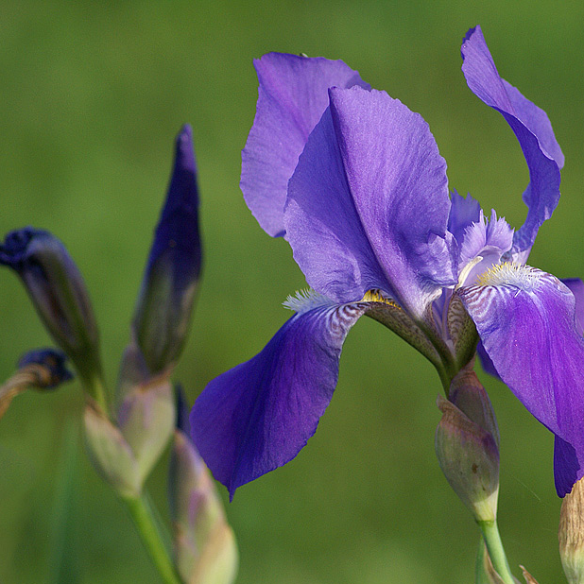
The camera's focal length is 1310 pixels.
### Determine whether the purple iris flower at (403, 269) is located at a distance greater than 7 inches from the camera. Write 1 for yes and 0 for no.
1

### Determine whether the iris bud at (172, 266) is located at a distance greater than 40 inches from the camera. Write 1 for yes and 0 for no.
0

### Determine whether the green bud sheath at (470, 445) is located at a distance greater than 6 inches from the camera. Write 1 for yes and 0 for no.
1

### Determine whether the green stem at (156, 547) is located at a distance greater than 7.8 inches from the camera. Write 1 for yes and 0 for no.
1

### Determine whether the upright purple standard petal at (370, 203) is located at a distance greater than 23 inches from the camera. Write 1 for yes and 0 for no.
0

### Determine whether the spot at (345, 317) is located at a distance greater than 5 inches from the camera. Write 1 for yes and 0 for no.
1

